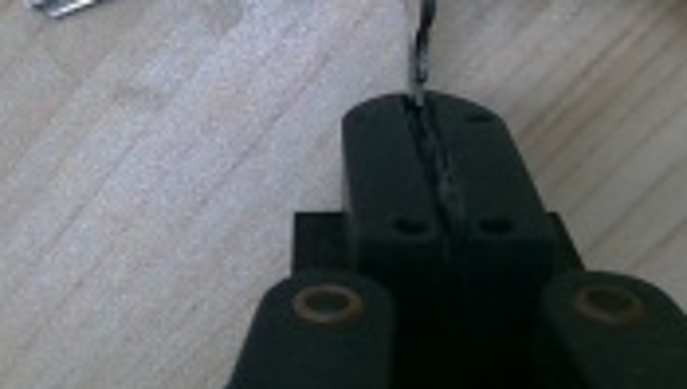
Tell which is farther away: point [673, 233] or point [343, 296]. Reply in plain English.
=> Comparing point [343, 296] and point [673, 233], the more distant object is point [673, 233].
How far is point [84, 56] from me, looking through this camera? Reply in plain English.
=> Along the camera's viewing axis, point [84, 56] is 4.5in out.
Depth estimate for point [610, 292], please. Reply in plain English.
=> The camera sees point [610, 292] at a depth of 3.0in.
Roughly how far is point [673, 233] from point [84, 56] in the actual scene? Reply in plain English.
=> A straight line from point [673, 233] to point [84, 56] would be 3.2in long.
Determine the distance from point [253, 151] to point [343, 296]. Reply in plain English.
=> The straight-line distance between point [253, 151] and point [343, 296] is 1.7in.
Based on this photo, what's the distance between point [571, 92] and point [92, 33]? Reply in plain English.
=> The distance separating point [571, 92] and point [92, 33] is roughly 2.5in.
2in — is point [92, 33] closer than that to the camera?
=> no
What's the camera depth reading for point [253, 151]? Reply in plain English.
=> Point [253, 151] sits 4.5in from the camera.
